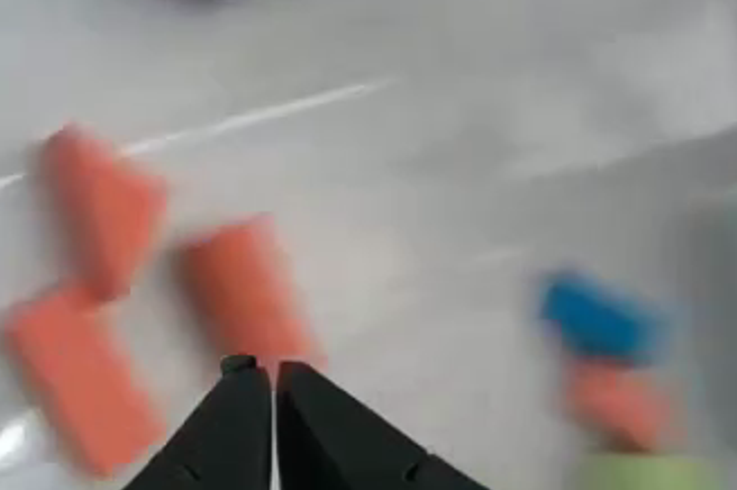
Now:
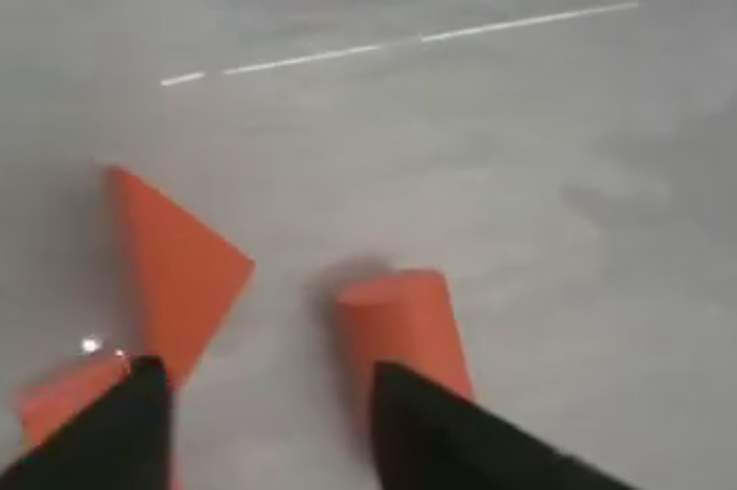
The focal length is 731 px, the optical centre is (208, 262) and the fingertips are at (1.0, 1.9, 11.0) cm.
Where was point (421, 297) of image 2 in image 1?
[257, 235]
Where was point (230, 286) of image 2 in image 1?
[152, 216]
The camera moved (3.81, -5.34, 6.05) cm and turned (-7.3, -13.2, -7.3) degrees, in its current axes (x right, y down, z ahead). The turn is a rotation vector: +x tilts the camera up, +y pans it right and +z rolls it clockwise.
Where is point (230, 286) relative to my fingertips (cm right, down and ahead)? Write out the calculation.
Match in image 1: (152, 216)
Lens distortion: small
Without the rotation = (152, 216) rotated by (7.3, 13.2, 7.3) degrees = (334, 124)
Shift in y = 124 - 286 = -162 px
Pixels from centre = 124 - 262 = -138 px
Depth = (focal length * move down - pixels from centre * move ahead) / shift = (731 * (-5.34) - (-138) * 6.05) / (-162) = (-3903.54 - (-834.9)) / (-162) = -3068.64 / (-162) = 18.9 cm
Right of the camera = (x - centre x) * depth / focal length = (230 - 208) * 18.9 / 731 = 0.6 cm
Down from the camera = (y - centre y) * depth / focal length = (286 - 262) * 18.9 / 731 = 0.6 cm
From the fingertips = (right, down, depth) - fingertips = (0.6, 0.6, 18.9) - (1.0, 1.9, 11.0) = (-0.4, -1.3, 7.9) cm
Would closing now pinch that exact spot? no
